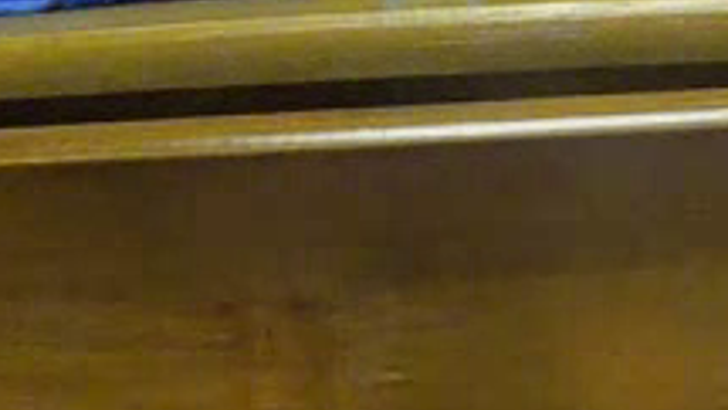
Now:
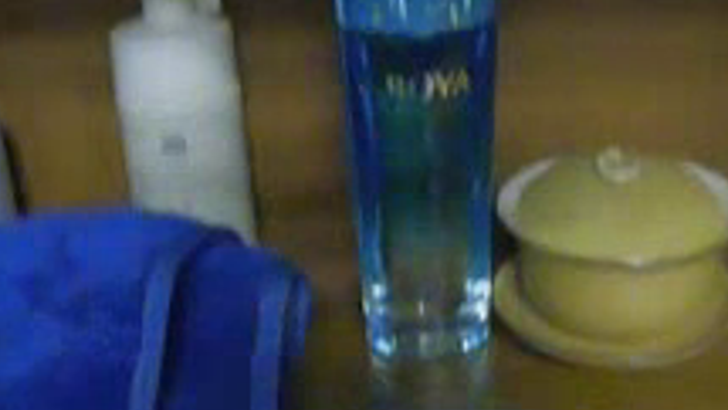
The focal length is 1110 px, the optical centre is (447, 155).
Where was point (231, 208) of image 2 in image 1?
out of view
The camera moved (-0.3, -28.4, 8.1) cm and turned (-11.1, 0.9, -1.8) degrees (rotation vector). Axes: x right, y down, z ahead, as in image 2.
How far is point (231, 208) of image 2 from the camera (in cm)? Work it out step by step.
In image 1: out of view, so can't triangulate
Depth ~ 42.0 cm
